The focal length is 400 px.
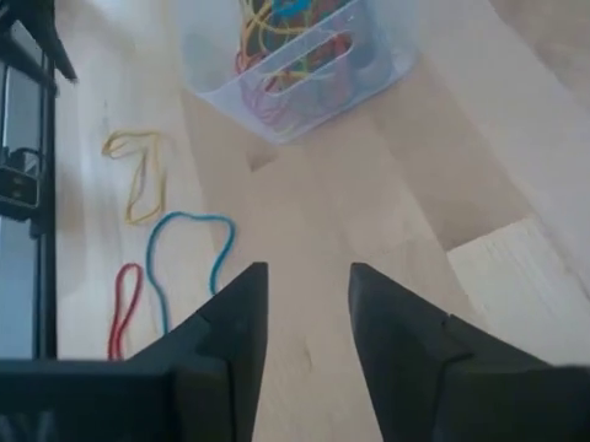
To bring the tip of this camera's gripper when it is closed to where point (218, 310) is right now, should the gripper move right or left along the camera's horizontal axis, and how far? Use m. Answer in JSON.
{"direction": "left", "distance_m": 0.019}

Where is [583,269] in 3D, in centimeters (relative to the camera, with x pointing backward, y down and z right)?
(-19.1, 2.3, 13.3)

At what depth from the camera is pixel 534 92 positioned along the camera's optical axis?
0.23m

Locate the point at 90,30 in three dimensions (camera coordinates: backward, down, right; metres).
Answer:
(-0.498, -0.248, -0.265)

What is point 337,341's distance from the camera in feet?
0.76

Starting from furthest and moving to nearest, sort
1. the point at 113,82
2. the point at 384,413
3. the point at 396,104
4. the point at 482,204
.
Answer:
the point at 113,82
the point at 396,104
the point at 482,204
the point at 384,413

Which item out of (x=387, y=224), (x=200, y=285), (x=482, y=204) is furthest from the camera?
(x=200, y=285)

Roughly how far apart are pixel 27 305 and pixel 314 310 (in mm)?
310

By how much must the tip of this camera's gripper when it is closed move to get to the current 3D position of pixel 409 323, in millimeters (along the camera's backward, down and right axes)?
(37, 0, 16)

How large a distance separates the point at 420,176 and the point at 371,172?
30 millimetres

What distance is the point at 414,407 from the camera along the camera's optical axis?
0.231 ft

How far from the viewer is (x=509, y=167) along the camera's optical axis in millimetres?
219

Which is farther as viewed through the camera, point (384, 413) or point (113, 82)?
point (113, 82)

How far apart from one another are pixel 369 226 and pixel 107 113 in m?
0.33

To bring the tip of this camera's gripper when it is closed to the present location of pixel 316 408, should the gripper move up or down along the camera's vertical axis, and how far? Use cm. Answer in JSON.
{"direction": "down", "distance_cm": 8.7}

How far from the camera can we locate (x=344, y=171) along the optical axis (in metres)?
0.26

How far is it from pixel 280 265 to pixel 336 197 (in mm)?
58

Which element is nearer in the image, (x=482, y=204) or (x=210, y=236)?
(x=482, y=204)

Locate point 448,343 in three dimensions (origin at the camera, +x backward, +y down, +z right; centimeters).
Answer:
(-6.6, 2.0, 2.5)

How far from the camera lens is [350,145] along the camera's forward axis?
10.56 inches

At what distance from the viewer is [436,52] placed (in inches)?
10.23

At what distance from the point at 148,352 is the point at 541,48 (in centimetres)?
26.2

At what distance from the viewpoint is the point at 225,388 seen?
0.180ft

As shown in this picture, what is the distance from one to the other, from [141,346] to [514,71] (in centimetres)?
30.9

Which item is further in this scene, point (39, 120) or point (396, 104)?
point (39, 120)

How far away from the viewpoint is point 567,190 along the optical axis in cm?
20.3

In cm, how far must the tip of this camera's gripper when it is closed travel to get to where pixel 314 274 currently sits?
14.3
